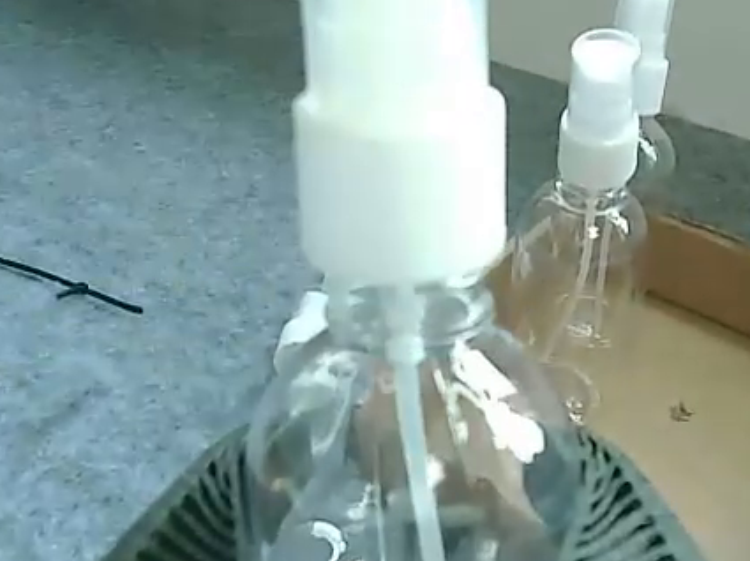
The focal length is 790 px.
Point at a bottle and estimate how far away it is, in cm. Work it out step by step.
Pixel: (581, 228)
Edges: (523, 216), (644, 231)
Span in the image = √((644 - 523)² + (231 - 216)²) = 122 px
Actual span ≈ 3.9 cm
Distance = focal length × actual span / span in the image = 790 × 3.9 / 122 = 25.3 cm
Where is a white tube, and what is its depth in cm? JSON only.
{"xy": [405, 346], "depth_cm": 9.2}
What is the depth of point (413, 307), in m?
0.09
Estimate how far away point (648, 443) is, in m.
0.29
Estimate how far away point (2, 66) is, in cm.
51.0
